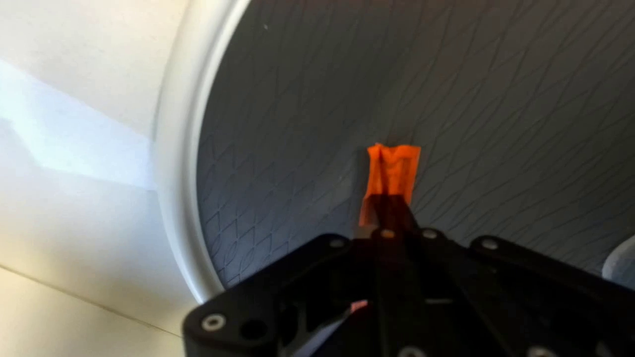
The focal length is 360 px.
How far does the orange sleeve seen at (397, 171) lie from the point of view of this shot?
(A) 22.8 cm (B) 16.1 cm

B

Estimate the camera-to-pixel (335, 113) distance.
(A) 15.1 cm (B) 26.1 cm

A

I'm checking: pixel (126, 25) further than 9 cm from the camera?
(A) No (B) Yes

B

